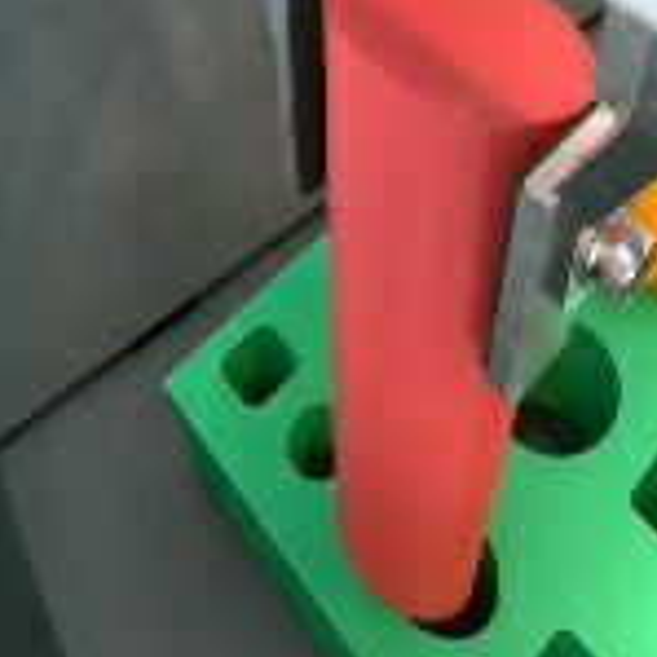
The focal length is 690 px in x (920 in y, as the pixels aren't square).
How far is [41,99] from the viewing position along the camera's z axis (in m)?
0.343

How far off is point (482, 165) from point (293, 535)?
15.1 centimetres

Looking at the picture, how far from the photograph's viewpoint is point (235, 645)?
0.919 feet

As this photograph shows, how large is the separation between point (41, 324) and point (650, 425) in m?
0.279

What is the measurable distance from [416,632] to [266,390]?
0.123 meters

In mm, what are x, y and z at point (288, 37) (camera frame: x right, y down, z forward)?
(-8, -45, 145)

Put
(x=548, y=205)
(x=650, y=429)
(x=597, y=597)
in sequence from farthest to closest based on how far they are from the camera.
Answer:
(x=650, y=429), (x=597, y=597), (x=548, y=205)

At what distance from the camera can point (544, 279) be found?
12.3 centimetres

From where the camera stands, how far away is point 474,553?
0.679ft

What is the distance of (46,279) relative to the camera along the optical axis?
0.346 meters

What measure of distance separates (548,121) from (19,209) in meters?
0.289

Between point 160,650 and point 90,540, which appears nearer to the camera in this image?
point 160,650

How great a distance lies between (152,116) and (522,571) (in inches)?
9.76

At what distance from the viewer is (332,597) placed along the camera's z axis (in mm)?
233

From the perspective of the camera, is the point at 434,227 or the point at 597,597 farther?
the point at 597,597

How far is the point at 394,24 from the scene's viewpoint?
133mm

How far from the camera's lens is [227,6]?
0.371m

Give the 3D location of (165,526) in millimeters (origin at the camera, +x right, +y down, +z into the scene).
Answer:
(-73, 67, 311)

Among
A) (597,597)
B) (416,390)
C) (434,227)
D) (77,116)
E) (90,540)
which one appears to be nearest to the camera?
(434,227)

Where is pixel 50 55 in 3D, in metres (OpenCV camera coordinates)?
(-0.132, -0.097, 0.343)

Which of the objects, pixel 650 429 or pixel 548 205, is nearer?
pixel 548 205

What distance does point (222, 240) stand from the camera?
0.374 meters

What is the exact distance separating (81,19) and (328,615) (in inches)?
9.78
